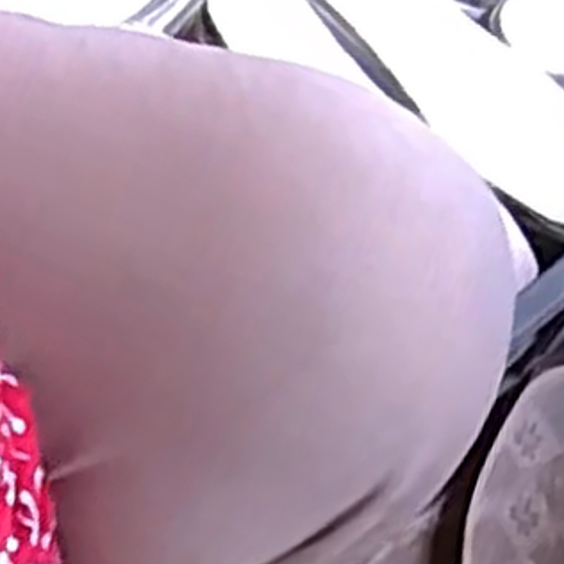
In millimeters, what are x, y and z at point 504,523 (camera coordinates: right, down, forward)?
(124, 133, 720)

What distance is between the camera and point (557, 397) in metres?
0.75

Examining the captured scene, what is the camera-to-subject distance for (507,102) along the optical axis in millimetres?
644

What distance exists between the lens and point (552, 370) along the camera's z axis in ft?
2.47

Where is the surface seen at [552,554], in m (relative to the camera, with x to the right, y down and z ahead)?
(0.148, 0.147, 0.706)

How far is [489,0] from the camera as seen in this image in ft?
2.16

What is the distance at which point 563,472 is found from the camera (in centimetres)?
73.2

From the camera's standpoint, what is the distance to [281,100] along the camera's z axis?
31.2 cm

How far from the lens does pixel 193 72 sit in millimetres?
328

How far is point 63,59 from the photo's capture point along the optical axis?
0.33 metres

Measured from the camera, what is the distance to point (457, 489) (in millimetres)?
748
